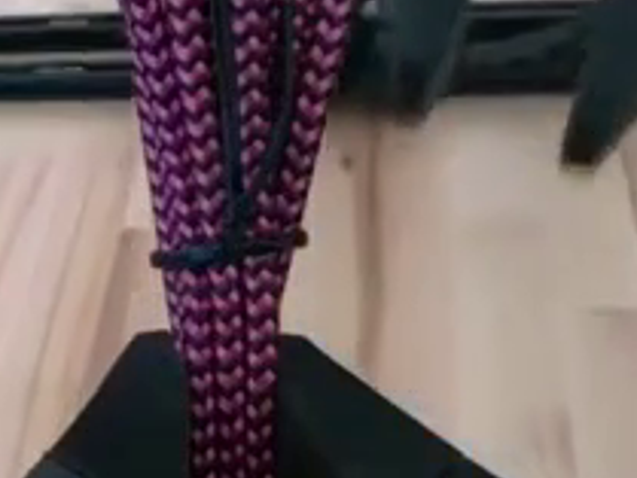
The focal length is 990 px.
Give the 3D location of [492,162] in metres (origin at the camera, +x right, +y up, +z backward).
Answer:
(0.096, 0.044, -0.592)

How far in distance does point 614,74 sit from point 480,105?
0.515m

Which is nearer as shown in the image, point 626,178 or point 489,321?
point 489,321

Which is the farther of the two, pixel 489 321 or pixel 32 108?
pixel 32 108

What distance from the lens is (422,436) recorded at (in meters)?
0.083

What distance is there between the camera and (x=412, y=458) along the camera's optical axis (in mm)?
78

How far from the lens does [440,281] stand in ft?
1.754

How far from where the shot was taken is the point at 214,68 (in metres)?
0.088

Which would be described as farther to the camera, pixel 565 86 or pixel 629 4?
pixel 565 86

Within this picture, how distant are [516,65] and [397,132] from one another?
3.21 inches

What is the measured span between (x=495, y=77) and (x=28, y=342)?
1.058ft

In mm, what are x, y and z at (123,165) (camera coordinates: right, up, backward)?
(-122, 46, -605)

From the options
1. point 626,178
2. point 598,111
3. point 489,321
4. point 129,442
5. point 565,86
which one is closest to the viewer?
point 129,442

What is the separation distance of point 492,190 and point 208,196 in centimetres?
50.0

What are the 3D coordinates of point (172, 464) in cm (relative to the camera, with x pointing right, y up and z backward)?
(-1.1, -1.7, -7.4)

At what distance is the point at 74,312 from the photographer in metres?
0.525

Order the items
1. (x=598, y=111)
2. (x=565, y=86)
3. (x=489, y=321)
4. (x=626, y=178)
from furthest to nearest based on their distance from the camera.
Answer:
(x=565, y=86) → (x=626, y=178) → (x=489, y=321) → (x=598, y=111)

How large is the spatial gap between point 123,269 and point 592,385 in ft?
0.807

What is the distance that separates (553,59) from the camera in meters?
0.618

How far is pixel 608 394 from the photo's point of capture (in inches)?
19.18

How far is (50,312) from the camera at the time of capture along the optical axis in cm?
52.6

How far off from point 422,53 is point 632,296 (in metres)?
0.423

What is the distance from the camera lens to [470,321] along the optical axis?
1.698 ft
